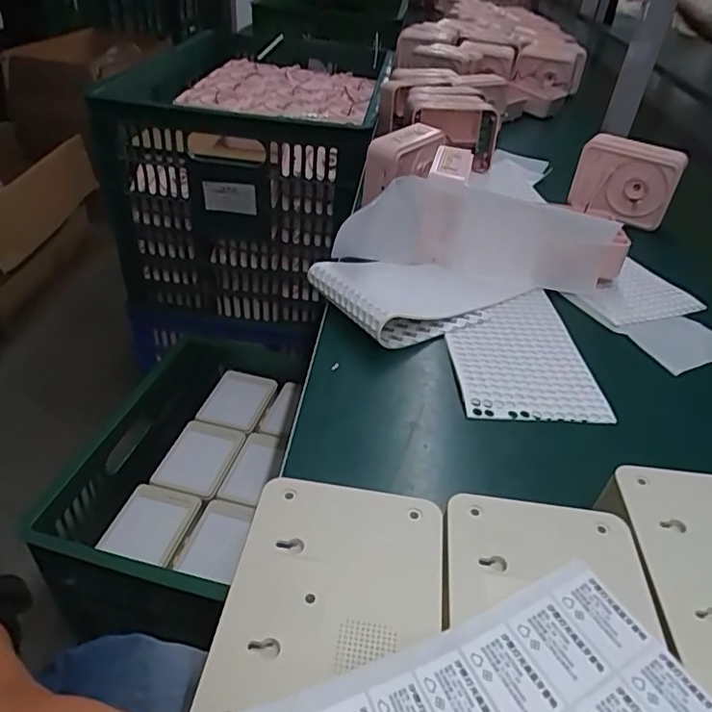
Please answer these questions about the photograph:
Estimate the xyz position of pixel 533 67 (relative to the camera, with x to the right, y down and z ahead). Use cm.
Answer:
(38.6, -62.7, 122.8)

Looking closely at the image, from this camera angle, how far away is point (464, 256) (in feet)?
2.016

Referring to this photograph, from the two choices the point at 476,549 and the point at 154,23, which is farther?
the point at 154,23

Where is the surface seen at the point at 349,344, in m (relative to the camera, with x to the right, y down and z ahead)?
(-0.006, -0.010, 0.512)

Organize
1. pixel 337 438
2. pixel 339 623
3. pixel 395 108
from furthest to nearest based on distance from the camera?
pixel 395 108 > pixel 337 438 > pixel 339 623

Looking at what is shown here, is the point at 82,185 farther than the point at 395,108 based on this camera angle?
Yes

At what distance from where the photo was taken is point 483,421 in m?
0.449

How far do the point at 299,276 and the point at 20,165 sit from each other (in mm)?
1125

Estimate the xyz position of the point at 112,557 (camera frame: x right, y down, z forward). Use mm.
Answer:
(-292, 241, 676)

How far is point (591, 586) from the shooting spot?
28.7 centimetres

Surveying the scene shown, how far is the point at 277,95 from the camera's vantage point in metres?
1.097

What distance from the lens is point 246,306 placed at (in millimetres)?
1060

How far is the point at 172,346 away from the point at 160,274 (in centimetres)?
15.4

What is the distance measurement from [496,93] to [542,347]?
64.4cm

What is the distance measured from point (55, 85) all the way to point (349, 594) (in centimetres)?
189.4

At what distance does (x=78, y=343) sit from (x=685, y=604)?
1.845 metres

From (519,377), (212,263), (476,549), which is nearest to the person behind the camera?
(476,549)

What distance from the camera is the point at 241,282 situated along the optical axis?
1.024 meters

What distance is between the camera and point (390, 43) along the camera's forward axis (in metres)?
1.236

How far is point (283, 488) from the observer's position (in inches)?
12.68

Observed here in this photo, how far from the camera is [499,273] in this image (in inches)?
24.12

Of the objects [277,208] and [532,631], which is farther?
[277,208]

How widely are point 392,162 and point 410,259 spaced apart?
132mm
